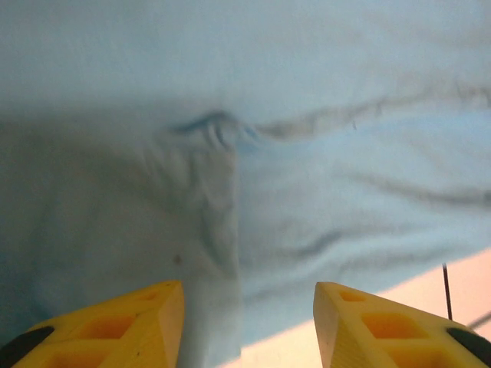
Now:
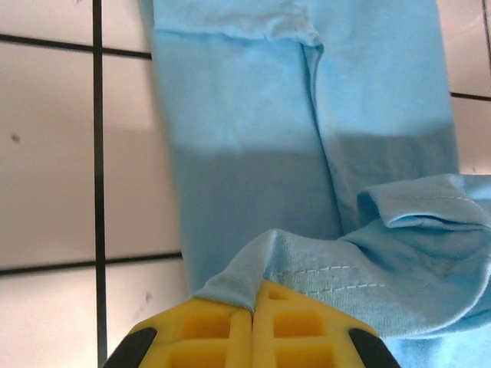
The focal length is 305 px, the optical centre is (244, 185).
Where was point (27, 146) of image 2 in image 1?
out of view
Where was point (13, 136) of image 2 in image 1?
out of view
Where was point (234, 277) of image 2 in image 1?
moved
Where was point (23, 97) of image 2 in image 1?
out of view
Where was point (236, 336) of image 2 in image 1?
on the gripper
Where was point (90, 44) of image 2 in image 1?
out of view
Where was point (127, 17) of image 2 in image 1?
out of view
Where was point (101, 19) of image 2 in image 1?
out of view
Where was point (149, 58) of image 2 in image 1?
out of view
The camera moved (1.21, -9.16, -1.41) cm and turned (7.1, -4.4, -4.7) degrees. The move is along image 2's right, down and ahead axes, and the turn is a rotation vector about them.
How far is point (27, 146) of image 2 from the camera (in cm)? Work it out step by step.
Match in image 1: out of view, so can't triangulate
Depth by eye ≈ 12.9 cm
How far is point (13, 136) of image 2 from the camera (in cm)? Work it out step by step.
Match in image 1: out of view, so can't triangulate
Depth by eye ≈ 12.8 cm
